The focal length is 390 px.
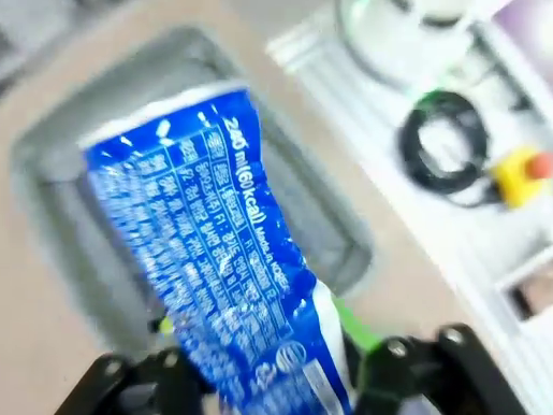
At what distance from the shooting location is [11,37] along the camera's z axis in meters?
1.19

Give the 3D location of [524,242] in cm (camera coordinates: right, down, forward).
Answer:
(39.9, 5.7, 53.6)

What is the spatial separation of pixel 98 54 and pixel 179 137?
0.40 metres

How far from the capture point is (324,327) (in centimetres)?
10.9

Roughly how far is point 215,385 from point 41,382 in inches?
13.99

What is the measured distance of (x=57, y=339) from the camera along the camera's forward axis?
0.34m

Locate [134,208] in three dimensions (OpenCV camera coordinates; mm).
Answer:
(-34, 0, 90)

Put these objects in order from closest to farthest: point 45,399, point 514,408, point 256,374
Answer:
1. point 514,408
2. point 256,374
3. point 45,399

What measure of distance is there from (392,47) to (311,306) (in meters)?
0.48

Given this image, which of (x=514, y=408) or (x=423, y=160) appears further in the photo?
(x=423, y=160)

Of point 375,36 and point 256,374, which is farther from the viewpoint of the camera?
point 375,36

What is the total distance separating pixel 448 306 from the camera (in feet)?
1.24

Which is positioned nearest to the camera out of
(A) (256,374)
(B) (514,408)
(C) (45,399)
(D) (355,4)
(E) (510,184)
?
(B) (514,408)

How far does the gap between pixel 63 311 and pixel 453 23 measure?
0.55 m

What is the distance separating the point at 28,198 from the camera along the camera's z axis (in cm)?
29.1

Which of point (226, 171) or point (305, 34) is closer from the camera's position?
point (226, 171)

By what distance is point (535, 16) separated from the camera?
0.52 meters

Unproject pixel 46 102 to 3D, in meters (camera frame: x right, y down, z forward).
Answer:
(-0.268, -0.123, 0.390)

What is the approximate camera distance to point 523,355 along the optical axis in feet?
1.67

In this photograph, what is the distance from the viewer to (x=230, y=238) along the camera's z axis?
9.8 cm

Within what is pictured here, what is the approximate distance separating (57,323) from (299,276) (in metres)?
0.35

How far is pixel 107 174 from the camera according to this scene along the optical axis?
0.09 metres

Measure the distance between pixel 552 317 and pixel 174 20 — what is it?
71.9 cm
